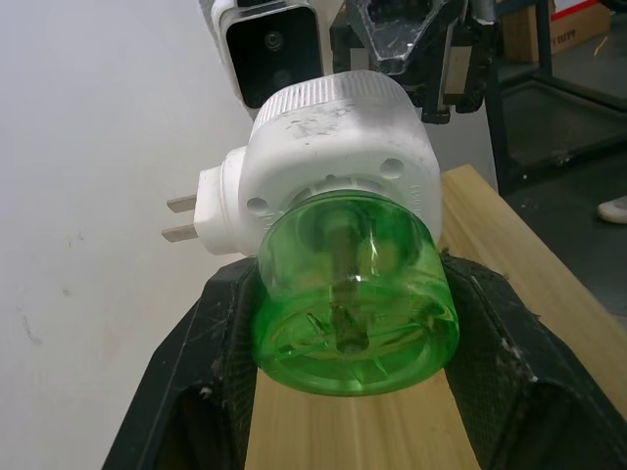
How far is the surface at [474, 90] to the surface at [353, 196]?
Answer:
8.5cm
How far is the surface at [362, 256] to the surface at [382, 115]?
Answer:
3.9cm
How far is the surface at [351, 238] to the surface at [38, 340]?
Answer:
29.9cm
between the surface at [38, 340] and the surface at [382, 115] which is further from camera
Answer:
the surface at [38, 340]
Depth estimate for the surface at [351, 238], please.
Answer:
7.7cm
